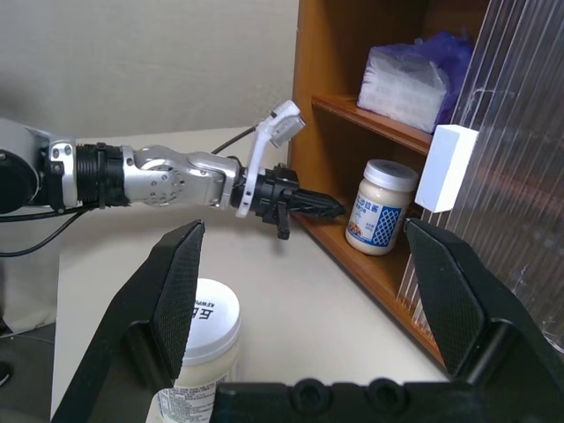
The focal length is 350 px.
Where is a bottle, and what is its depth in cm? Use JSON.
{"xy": [386, 189], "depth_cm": 33.9}
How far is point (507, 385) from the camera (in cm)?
6.6
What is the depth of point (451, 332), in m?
0.08
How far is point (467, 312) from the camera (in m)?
0.07
